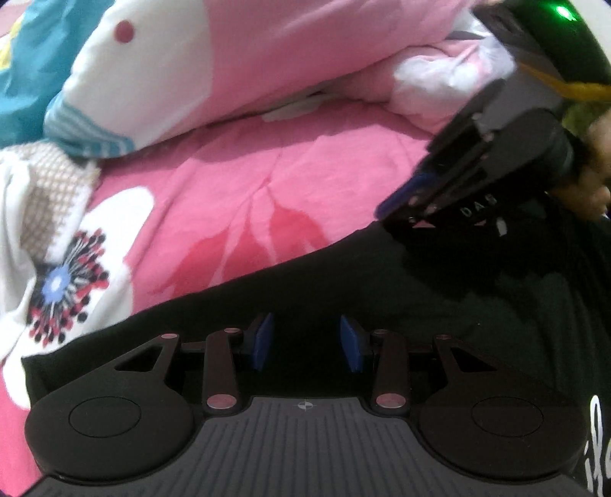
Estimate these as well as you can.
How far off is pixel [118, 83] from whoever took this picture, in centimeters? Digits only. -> 18.4
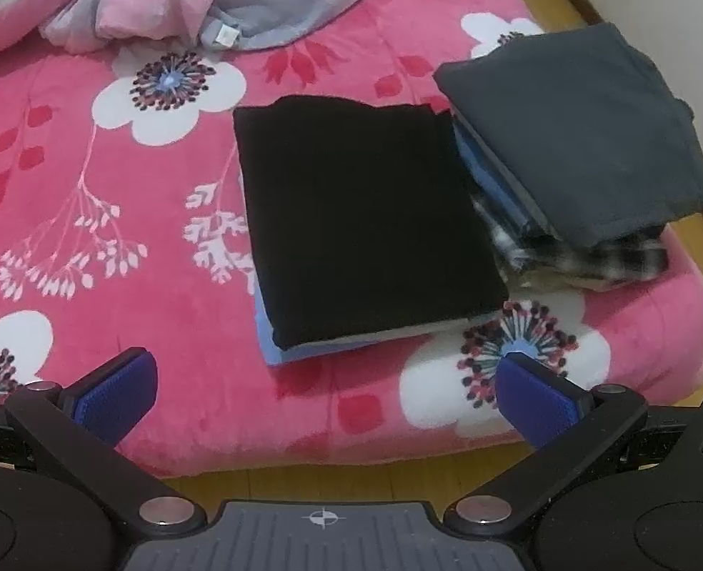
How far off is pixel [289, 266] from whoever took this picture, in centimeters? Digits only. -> 49.2
